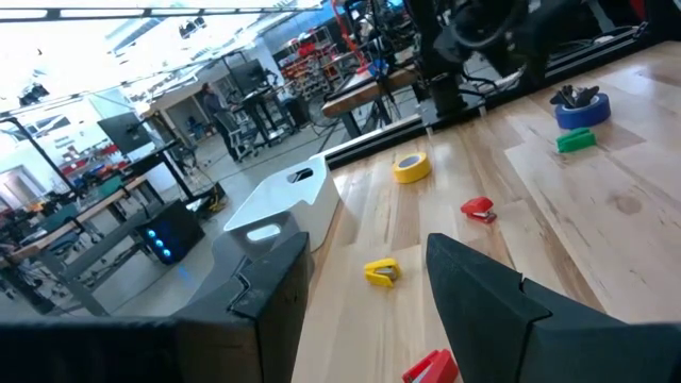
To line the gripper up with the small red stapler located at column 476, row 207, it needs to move fourteen centimetres to the right.
